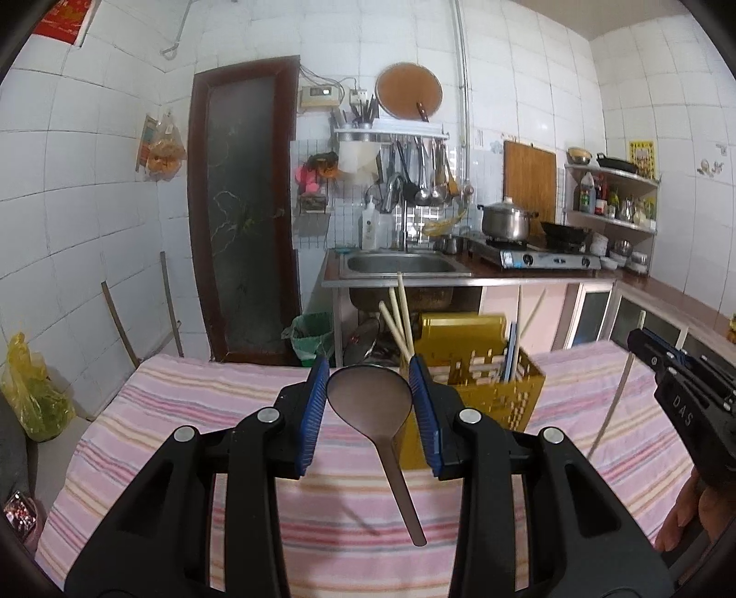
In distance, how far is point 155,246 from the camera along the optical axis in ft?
4.329

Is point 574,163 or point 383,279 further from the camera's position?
point 574,163

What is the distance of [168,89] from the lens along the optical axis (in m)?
1.055

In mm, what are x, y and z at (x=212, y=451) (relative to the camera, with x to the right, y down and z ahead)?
(-42, 43, 60)

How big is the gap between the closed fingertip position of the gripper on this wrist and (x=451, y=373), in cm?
22.4

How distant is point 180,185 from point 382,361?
4.904 feet

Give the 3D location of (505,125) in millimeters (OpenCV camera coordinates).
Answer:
(827, -1006, 1349)

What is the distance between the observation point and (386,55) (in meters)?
1.164

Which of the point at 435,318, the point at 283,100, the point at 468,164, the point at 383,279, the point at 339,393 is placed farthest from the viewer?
the point at 468,164

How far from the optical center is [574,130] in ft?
4.493

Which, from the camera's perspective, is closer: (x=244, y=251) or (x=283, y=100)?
(x=283, y=100)

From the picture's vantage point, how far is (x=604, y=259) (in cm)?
134.0

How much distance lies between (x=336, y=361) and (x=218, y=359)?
3.270 ft

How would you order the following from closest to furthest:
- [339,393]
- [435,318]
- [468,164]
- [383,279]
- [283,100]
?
[339,393], [435,318], [383,279], [283,100], [468,164]

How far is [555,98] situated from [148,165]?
2589mm

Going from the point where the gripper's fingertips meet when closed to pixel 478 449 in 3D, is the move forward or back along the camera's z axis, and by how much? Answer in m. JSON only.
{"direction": "back", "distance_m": 0.072}

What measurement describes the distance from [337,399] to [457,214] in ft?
5.018

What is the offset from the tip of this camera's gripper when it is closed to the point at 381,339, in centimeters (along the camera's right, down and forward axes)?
(6.6, 20.2, 131.4)

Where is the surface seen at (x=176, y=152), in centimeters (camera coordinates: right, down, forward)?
(-105.7, -77.8, 116.3)

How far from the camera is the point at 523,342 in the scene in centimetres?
124.2

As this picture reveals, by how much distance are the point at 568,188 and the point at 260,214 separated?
1.978m

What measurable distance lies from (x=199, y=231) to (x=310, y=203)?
716 millimetres

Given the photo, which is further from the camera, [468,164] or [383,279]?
[468,164]

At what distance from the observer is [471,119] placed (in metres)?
1.326

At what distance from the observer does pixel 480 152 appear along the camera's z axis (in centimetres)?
139.1

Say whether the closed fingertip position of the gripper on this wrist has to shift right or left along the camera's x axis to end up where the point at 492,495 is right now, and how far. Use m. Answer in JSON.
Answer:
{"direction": "right", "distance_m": 0.026}

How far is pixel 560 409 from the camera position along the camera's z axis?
340 millimetres
